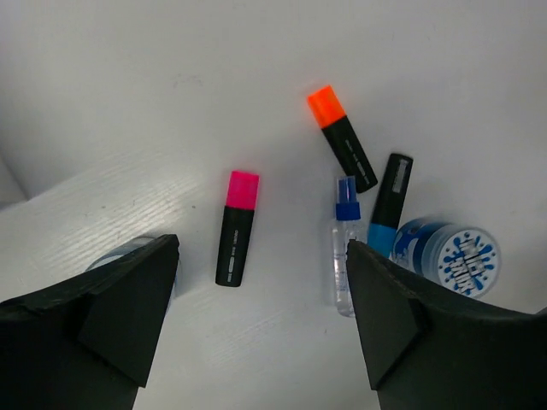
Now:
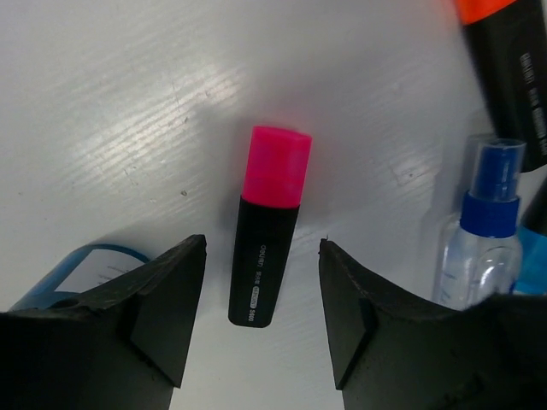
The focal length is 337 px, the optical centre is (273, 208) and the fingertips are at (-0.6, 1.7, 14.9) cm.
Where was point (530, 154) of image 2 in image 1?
[361, 183]
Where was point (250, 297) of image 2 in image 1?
[229, 265]
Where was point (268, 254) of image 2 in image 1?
[239, 235]
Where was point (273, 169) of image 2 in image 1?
[241, 189]
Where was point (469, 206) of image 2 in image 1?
[338, 208]
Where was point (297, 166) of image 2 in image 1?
[253, 189]
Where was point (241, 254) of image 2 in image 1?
[224, 237]
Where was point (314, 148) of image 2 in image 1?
[261, 180]
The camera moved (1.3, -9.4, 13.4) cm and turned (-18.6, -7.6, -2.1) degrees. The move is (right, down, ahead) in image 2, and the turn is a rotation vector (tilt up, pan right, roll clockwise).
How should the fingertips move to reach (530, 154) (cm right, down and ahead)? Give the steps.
Same point in image 1: (361, 183)
Lens distortion: small
With the camera's turn undone = (361, 183) rotated by (18.6, 7.6, 2.1) degrees = (424, 66)
Disparity in x = 424 − 530 = -106 px
Pixels from centre = 424 − 273 = 151 px
Depth = (focal length × move right − pixels from centre × move ahead) / disparity = (337 × 1.3 − 151 × 13.4) / (-106) = (438.1 − 2023.4) / (-106) = -1585.3 / (-106) = 15.0 cm
Right of the camera = (x − centre x) × depth / focal length = (530 − 273) × 15.0 / 337 = 11.4 cm
Down from the camera = (y − centre y) × depth / focal length = (154 − 208) × 15.0 / 337 = -2.4 cm
Offset = (right, down, depth) − fingertips = (11.4, -2.4, 15.0) − (-0.6, 1.7, 14.9) = (12.0, -4.1, 0.1) cm
Would closing now pinch that exact spot? no
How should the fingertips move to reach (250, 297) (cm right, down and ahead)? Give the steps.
Same point in image 1: (229, 265)
Lens distortion: small
With the camera's turn undone = (229, 265) rotated by (18.6, 7.6, 2.1) degrees = (274, 154)
Disparity in y = 154 − 297 = -143 px
Pixels from centre = 154 − 208 = -54 px
Depth = (focal length × move down − pixels from centre × move ahead) / disparity = (337 × (-9.4) − (-54) × 13.4) / (-143) = (-3167.8 − (-723.6)) / (-143) = -2444.2 / (-143) = 17.1 cm
Right of the camera = (x − centre x) × depth / focal length = (250 − 273) × 17.1 / 337 = -1.2 cm
Down from the camera = (y − centre y) × depth / focal length = (297 − 208) × 17.1 / 337 = 4.5 cm
Offset = (right, down, depth) − fingertips = (-1.2, 4.5, 17.1) − (-0.6, 1.7, 14.9) = (-0.6, 2.8, 2.2) cm
Would closing now pinch that exact spot? no
